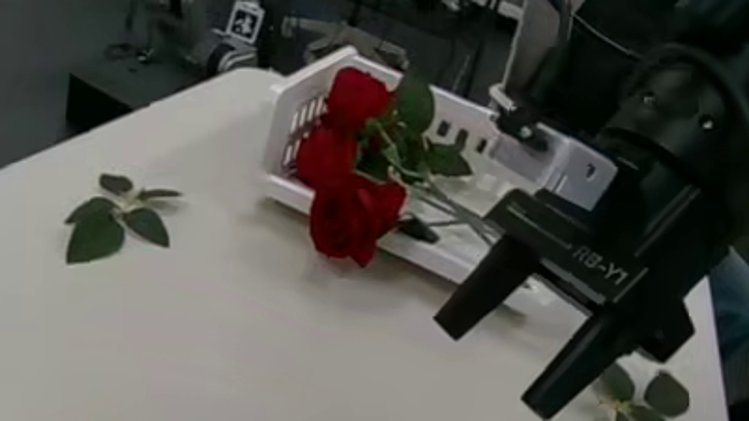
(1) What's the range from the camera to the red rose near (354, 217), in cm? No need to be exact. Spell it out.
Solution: Sixty-eight centimetres.
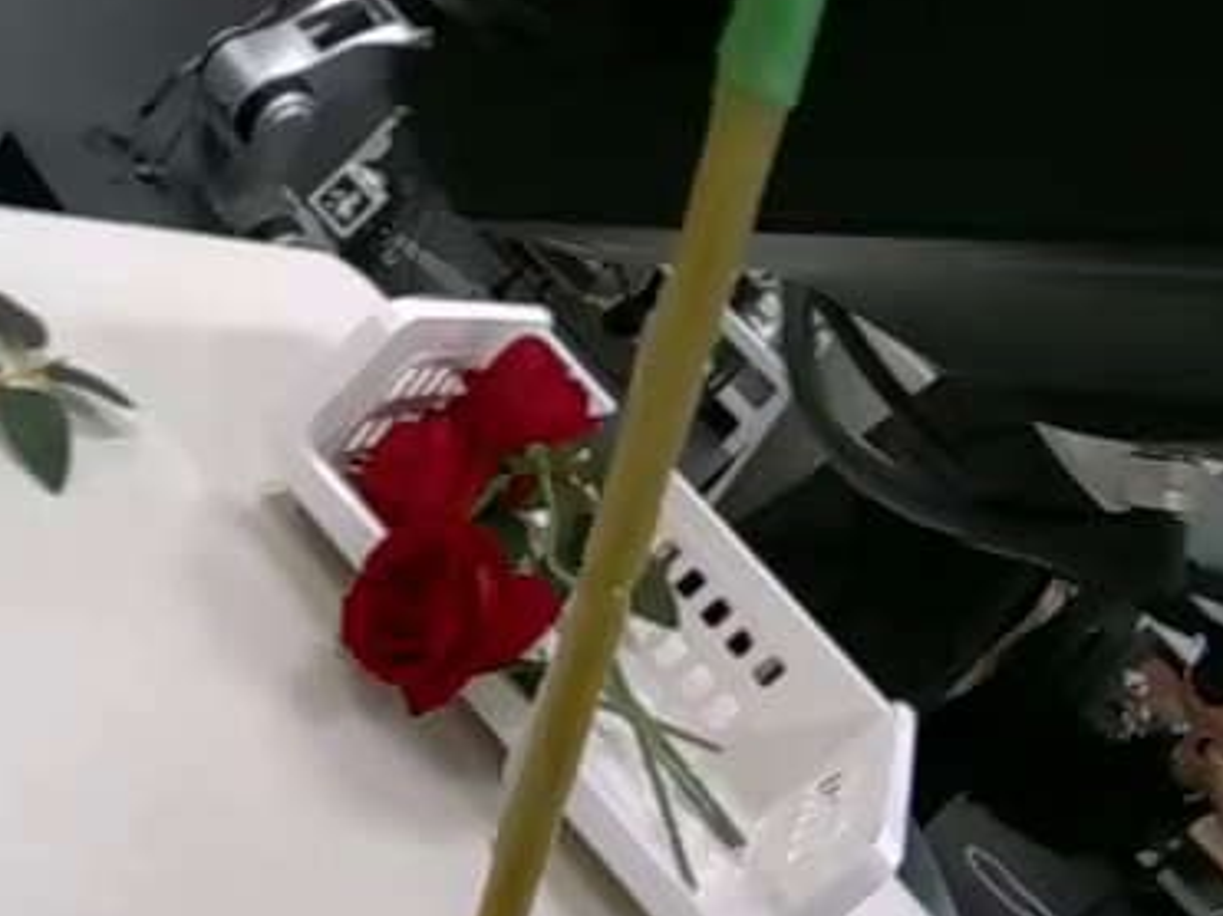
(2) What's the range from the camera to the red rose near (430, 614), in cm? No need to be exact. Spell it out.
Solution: Fifty-seven centimetres.
